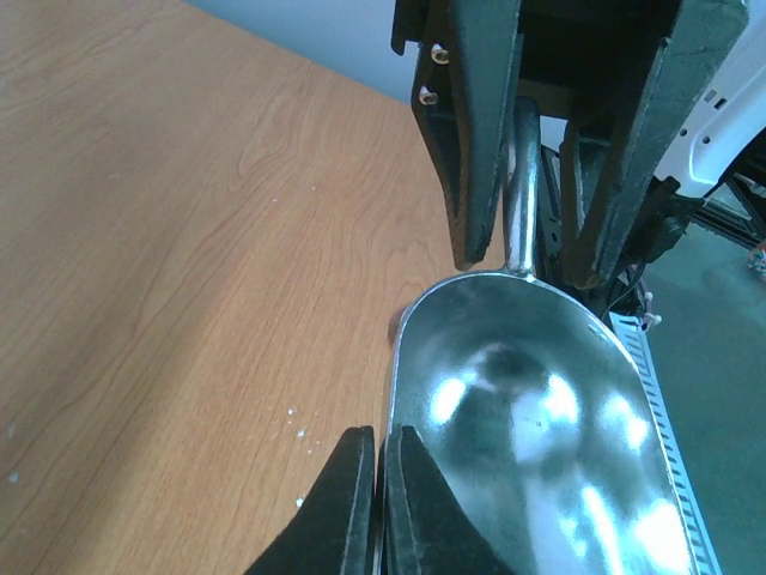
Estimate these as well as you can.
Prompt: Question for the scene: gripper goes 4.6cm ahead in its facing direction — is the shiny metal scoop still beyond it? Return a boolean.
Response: false

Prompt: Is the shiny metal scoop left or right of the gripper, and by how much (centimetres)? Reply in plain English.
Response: From here, 3.7cm right.

